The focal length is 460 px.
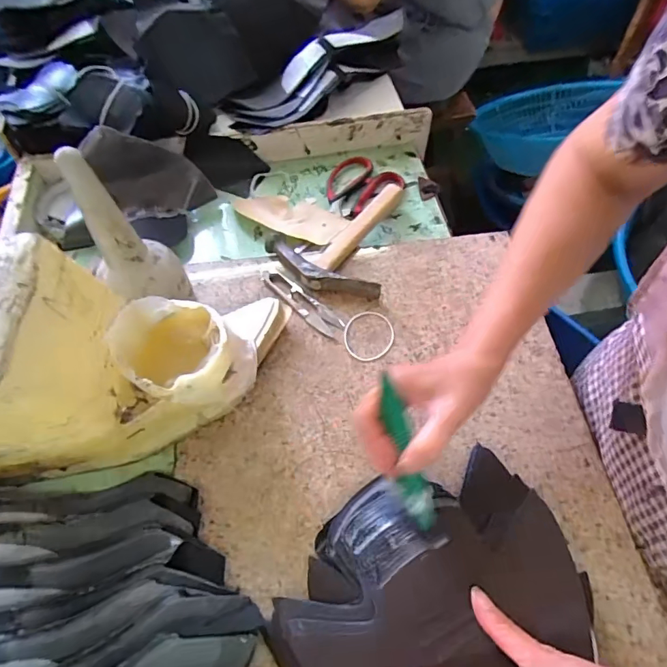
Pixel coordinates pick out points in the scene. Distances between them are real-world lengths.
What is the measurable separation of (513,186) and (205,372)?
1258 millimetres

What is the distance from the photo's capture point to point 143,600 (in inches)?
13.52

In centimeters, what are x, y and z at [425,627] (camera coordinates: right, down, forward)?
(6.4, 20.7, 32.2)

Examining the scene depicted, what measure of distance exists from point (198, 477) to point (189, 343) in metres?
0.121

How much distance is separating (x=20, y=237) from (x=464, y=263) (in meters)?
0.426

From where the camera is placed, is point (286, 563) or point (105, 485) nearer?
point (286, 563)

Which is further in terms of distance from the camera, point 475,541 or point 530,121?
point 530,121

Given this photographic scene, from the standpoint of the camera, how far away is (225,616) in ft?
1.128

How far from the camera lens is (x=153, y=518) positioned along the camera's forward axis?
1.282ft

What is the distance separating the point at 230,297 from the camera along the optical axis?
20.23 inches

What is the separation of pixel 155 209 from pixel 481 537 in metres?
0.507

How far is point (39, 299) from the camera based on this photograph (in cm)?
32.7

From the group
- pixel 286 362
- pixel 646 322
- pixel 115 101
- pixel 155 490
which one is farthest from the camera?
pixel 115 101

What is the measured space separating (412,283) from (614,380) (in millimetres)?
218

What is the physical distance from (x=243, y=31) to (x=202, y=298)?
0.417 metres

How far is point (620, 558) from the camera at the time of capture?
0.377 meters

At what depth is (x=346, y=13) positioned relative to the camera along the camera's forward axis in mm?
749

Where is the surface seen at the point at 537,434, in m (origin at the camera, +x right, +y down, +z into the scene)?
(0.192, 0.094, 0.430)

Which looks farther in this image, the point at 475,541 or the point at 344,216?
the point at 344,216

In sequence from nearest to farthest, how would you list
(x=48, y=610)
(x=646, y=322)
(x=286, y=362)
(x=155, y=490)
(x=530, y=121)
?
1. (x=646, y=322)
2. (x=48, y=610)
3. (x=155, y=490)
4. (x=286, y=362)
5. (x=530, y=121)

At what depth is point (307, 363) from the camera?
1.558 feet

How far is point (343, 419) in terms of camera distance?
17.41 inches

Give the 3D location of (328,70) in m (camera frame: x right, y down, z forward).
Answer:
(-0.007, -0.367, 0.640)
